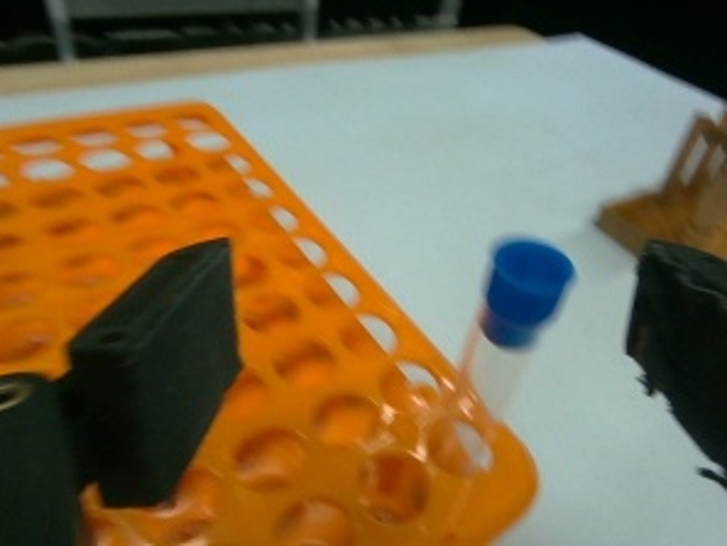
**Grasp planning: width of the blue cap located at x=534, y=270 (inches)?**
0.5 in

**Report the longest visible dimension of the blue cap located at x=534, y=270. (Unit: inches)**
0.9 in

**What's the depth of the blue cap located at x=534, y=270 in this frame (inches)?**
4.1 in

